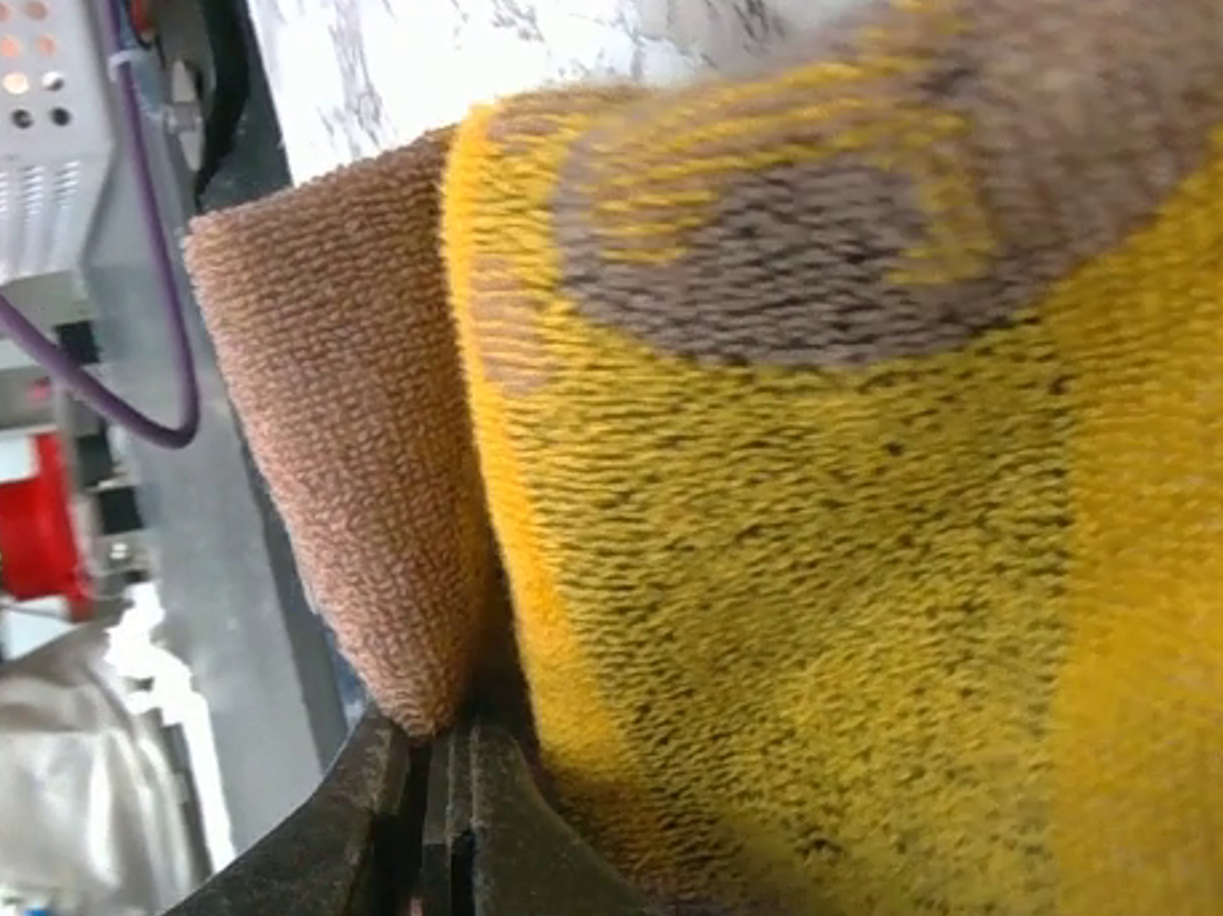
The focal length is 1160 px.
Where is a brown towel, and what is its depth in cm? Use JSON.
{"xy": [313, 263], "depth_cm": 11.9}
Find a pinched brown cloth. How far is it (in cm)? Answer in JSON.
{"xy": [1029, 348], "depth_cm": 7.4}
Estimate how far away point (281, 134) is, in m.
0.287
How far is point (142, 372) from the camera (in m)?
0.580
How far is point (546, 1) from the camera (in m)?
0.154
